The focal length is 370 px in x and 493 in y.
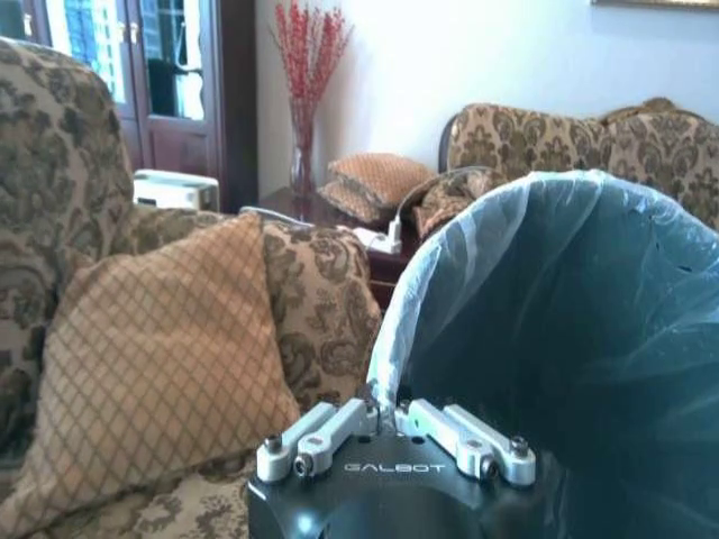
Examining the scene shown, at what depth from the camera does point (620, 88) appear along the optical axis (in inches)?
74.39

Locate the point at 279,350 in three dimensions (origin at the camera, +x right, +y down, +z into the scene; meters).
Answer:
(-0.191, 0.133, 0.816)

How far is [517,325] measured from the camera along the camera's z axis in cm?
25.8

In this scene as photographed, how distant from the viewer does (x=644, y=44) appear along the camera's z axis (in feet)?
6.03

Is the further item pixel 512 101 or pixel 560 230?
pixel 512 101

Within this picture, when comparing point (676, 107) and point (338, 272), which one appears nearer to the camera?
point (338, 272)

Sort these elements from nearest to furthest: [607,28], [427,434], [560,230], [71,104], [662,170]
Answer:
[427,434] < [560,230] < [71,104] < [662,170] < [607,28]

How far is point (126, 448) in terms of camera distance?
22.45 inches

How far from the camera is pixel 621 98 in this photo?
6.227ft

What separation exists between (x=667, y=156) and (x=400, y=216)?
127.5 cm

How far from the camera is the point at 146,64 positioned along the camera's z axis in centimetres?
183.7

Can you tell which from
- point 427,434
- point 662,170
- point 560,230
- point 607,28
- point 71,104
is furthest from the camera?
point 607,28

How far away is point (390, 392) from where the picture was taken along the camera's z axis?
0.573 ft

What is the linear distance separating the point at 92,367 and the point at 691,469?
77.6 cm

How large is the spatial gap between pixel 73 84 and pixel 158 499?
706mm

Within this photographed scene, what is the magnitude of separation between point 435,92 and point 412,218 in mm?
806

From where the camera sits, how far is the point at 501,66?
194.5 cm

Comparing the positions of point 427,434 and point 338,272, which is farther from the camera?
point 338,272

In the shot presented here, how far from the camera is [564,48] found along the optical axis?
1.89 metres

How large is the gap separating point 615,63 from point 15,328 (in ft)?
7.99

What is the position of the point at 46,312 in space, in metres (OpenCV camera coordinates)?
(-0.612, 0.060, 0.698)

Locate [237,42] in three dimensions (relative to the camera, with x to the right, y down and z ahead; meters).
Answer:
(-0.661, -0.895, 1.896)

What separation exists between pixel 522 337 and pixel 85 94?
39.54 inches
